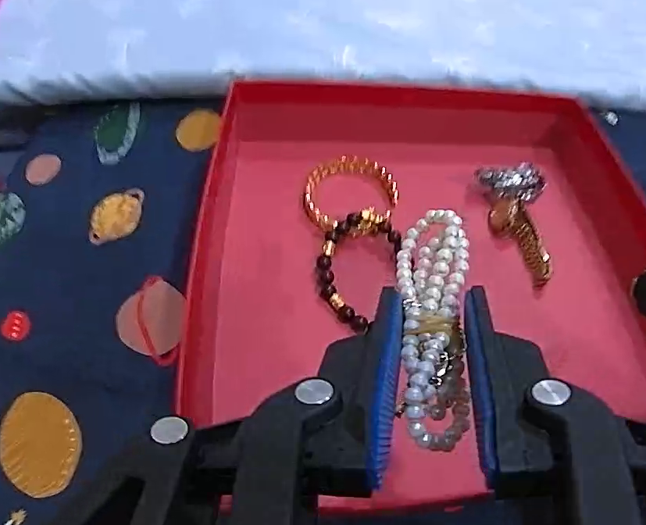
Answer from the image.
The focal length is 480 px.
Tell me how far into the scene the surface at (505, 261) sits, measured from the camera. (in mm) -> 267 mm
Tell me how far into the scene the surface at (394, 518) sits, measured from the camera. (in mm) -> 185 mm
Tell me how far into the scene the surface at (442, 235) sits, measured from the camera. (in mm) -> 128 mm
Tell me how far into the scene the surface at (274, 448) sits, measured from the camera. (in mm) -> 72 mm
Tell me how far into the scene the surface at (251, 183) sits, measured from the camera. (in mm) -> 296 mm
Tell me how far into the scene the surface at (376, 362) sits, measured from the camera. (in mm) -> 94 mm
